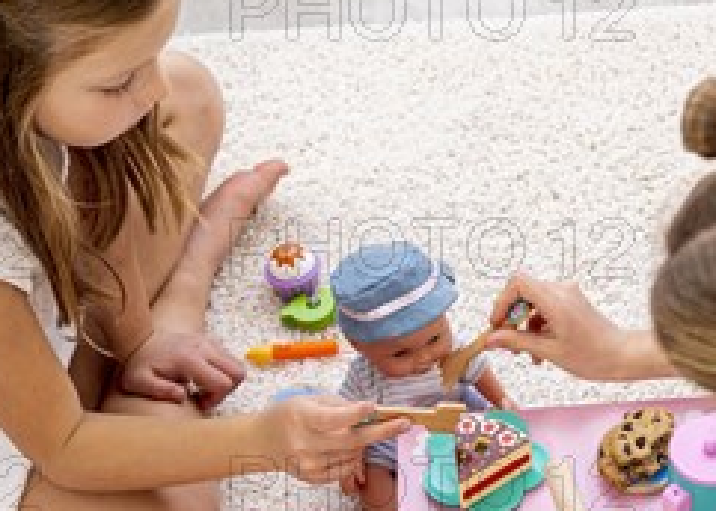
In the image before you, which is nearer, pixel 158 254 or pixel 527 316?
pixel 527 316

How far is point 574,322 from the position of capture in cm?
120

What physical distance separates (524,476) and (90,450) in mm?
308

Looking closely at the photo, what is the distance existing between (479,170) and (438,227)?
71 mm

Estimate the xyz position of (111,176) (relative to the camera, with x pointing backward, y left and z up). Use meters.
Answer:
(-1.32, 0.18, 0.06)

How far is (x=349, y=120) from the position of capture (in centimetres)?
166

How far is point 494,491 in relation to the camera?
4.06 feet

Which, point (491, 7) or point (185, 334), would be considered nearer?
point (185, 334)

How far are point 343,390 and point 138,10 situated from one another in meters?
0.36

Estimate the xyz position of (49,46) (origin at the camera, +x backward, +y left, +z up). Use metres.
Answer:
(-1.07, 0.18, 0.12)

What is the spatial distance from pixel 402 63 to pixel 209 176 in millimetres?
218

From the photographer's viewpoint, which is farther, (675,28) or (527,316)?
(675,28)

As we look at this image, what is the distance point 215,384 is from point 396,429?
284 millimetres

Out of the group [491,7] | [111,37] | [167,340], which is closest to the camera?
[111,37]

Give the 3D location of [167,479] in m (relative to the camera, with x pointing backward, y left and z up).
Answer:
(-1.25, 0.14, -0.16)

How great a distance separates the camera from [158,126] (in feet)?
4.43

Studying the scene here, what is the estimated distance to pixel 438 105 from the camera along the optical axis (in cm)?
165

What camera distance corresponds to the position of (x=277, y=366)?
1487mm

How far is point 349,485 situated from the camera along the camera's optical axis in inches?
53.1

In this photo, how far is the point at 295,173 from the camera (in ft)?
5.34

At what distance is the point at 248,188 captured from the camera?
5.16 ft

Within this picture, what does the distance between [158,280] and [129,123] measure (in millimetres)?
358

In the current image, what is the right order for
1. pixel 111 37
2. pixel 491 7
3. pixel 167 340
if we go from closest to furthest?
pixel 111 37 < pixel 167 340 < pixel 491 7
